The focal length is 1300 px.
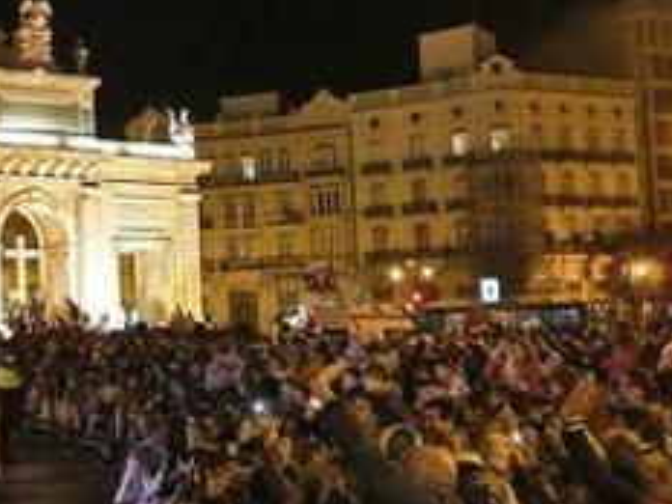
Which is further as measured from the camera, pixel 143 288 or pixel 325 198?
pixel 325 198

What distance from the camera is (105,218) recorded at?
57.6 metres

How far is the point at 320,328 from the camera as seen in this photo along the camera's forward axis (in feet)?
94.7

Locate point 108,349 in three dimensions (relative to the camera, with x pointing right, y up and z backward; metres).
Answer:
(-5.07, -2.16, -28.45)

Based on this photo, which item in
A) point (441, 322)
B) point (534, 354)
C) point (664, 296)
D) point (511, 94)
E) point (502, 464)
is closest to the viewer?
point (502, 464)

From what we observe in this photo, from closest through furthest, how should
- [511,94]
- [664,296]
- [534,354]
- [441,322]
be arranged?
1. [534,354]
2. [441,322]
3. [664,296]
4. [511,94]

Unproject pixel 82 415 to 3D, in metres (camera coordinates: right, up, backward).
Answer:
(-4.86, -3.14, -24.41)

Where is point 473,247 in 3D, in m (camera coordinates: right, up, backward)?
(7.15, 0.20, -69.64)

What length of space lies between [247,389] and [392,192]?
5543 centimetres

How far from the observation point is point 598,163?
72.3m

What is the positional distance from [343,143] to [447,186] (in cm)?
672

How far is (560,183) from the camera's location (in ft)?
233

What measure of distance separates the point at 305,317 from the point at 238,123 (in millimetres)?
43225

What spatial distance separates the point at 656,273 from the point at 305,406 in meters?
53.0

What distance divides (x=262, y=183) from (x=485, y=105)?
1377 cm

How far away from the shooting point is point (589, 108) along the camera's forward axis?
7239 centimetres

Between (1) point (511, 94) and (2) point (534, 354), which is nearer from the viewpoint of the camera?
(2) point (534, 354)

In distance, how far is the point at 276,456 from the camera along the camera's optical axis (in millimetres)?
9266

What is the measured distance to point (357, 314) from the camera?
3000cm

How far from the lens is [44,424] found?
26.8 meters

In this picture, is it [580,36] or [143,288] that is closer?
[143,288]

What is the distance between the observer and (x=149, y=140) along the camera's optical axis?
63.6 meters

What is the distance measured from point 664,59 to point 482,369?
199 feet
